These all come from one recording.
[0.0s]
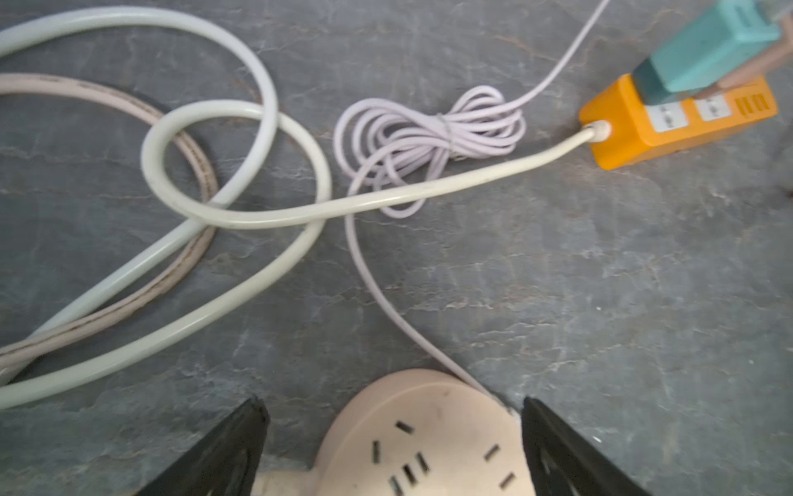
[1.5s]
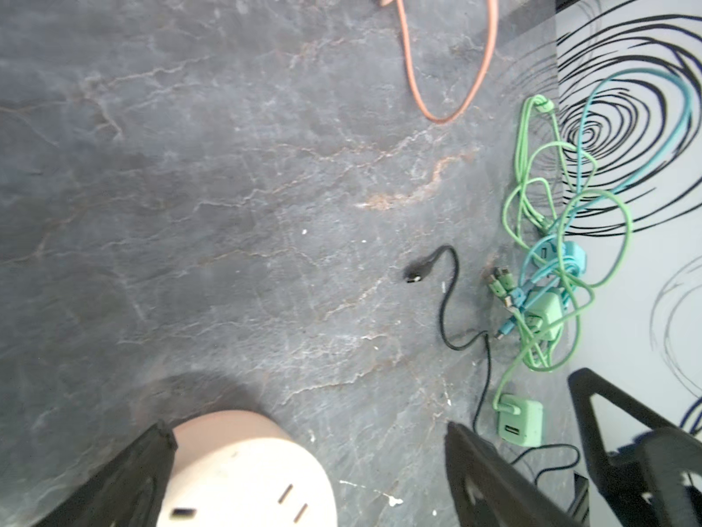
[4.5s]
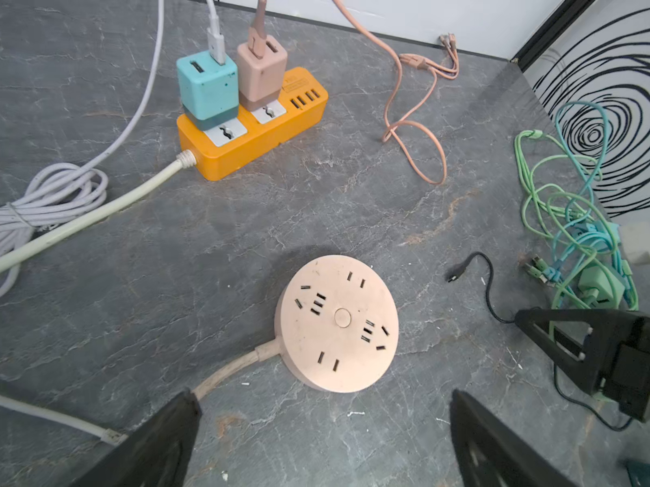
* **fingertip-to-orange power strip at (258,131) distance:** 23 cm
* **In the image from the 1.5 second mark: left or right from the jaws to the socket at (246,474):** left
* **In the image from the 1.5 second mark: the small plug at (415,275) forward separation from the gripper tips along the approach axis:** 12 cm
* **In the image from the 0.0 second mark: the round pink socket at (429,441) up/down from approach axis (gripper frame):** 3 cm down
